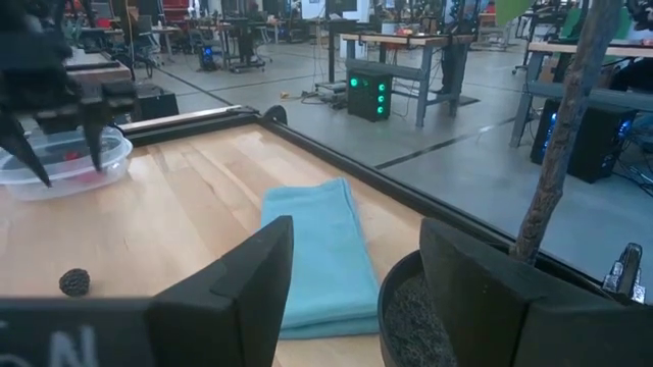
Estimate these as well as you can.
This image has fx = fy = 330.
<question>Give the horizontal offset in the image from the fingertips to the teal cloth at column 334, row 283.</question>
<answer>left: 4 mm</answer>
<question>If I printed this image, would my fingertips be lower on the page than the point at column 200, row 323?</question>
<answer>no</answer>
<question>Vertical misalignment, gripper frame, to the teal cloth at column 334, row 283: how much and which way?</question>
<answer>down: 137 mm</answer>
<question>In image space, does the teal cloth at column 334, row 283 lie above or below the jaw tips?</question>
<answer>below</answer>
